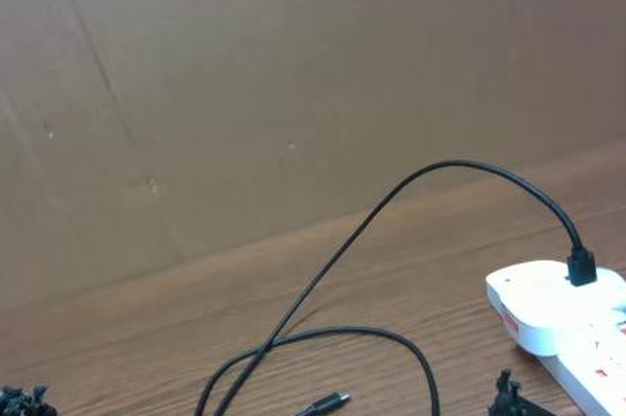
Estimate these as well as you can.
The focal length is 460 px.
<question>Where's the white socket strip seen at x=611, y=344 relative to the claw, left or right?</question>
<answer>Right.</answer>
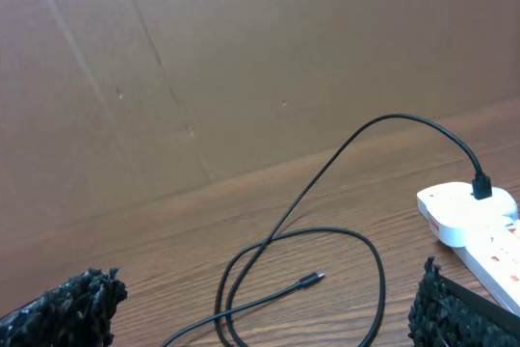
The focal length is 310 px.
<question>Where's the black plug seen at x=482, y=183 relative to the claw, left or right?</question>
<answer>Right.</answer>
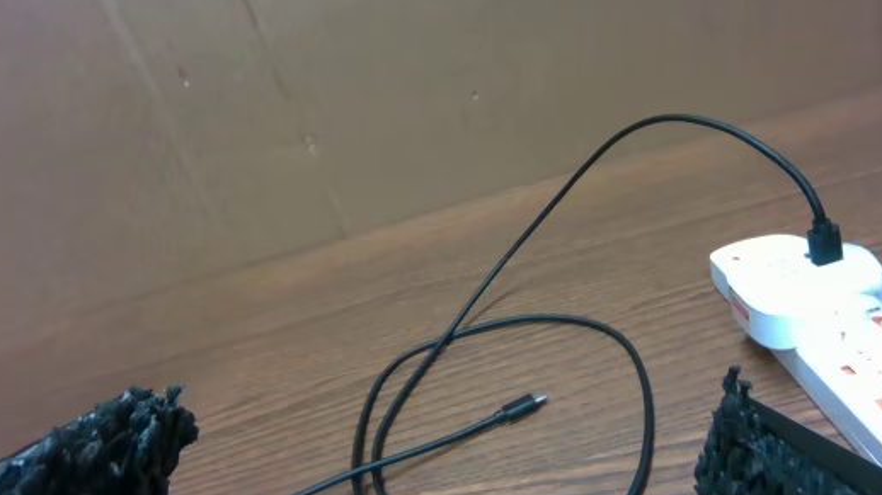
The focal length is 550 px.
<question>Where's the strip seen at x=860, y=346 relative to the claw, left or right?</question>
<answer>Right.</answer>
